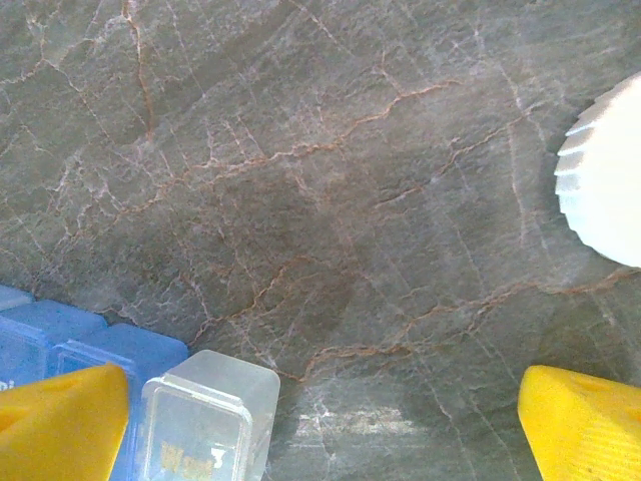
how far forward along the approach axis is the blue pill box at (32, 328) relative to the finger tips

1.3 centimetres.

In the left-right direction, how far is the blue pill box at (32, 328) from the fingers?
[A] right 7.7 centimetres
[B] left 7.7 centimetres

[B] left 7.7 centimetres

Compute the up-down displacement of the blue pill box at (32, 328) from the gripper's pointing axis in the gripper's frame.

Up 0.6 centimetres.

